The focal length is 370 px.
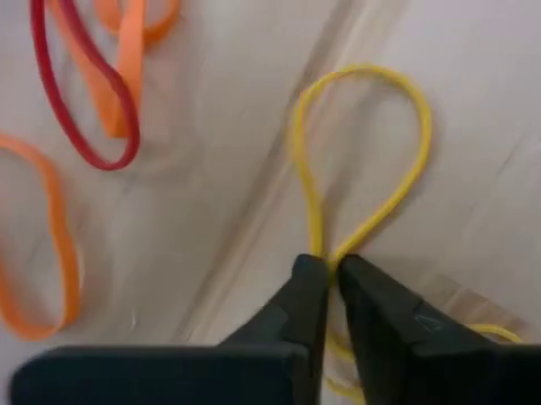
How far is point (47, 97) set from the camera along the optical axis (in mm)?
102

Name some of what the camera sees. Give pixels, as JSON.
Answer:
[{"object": "yellow rubber band", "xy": [426, 135]}, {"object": "yellow band together", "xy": [330, 253]}]

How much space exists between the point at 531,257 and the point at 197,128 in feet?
0.31

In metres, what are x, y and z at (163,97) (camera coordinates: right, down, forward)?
(-0.028, -0.028, 0.099)

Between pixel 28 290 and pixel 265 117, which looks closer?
pixel 265 117

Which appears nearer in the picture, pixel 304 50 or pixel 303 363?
pixel 303 363

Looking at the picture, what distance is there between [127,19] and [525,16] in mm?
95

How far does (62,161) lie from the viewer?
106mm

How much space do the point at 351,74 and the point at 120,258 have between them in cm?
8.1

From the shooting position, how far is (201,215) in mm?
102

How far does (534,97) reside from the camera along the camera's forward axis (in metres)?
0.08

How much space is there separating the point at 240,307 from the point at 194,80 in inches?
2.48

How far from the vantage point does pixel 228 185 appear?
0.10 meters

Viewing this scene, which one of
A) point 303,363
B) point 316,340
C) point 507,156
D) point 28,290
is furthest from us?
point 28,290

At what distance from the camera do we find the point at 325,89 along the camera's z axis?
0.299ft

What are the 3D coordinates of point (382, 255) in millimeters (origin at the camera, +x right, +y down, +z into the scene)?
(30, 14, 95)

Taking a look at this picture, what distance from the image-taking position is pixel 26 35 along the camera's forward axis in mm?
102

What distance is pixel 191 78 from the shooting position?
0.317 ft
